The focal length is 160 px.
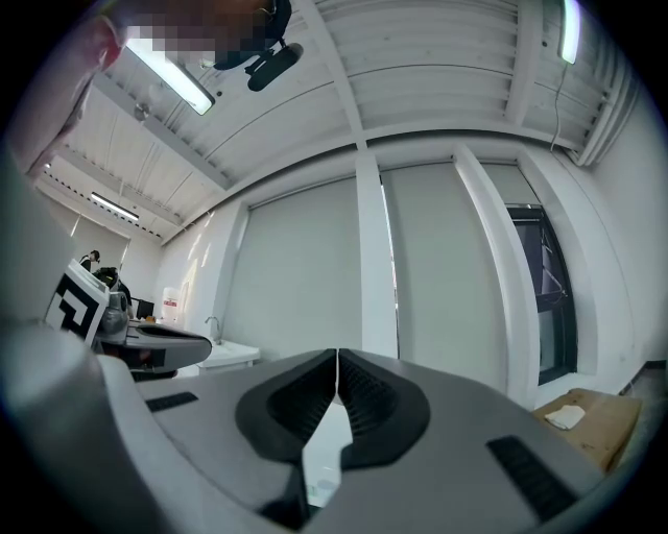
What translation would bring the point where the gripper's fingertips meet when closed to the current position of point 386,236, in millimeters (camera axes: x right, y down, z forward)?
(366, -311, 989)

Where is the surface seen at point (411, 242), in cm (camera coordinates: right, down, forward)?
(57.3, -22.6, 113.4)

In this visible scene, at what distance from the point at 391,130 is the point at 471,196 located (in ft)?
3.076

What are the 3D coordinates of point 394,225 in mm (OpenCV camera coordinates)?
(466, -377, 1222)

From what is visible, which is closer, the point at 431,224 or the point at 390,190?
the point at 431,224

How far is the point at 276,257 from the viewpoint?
1541 millimetres

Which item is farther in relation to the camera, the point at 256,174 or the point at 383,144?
the point at 256,174

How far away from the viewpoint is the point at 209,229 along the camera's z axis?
2.069 metres

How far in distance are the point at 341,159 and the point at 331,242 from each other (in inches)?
35.42

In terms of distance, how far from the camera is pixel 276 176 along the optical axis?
1.724m

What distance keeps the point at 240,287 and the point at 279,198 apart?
117.9 centimetres

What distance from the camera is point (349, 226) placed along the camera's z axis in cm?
134.7

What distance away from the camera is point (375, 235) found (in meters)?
1.128

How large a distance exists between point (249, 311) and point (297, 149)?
1.831 meters

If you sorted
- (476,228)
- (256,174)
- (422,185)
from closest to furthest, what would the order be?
(476,228), (422,185), (256,174)

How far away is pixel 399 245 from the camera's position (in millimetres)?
1162

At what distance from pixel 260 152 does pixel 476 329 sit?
2672mm

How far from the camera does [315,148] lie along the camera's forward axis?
138.9 cm

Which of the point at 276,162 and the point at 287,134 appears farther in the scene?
the point at 276,162

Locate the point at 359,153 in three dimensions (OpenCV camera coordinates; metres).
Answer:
(0.229, -1.189, 1.367)

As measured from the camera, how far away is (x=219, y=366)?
31.09 inches

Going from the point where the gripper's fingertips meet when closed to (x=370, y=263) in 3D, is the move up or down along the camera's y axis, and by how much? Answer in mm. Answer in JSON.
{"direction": "up", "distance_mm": 113}

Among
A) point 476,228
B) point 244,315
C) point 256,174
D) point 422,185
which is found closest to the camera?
point 476,228

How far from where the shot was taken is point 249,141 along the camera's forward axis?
1369 millimetres

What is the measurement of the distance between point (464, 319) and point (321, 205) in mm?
1559

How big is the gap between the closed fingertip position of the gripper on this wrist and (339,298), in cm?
108.7

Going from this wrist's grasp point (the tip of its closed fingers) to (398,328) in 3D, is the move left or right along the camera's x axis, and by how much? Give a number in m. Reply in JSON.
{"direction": "right", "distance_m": 0.417}
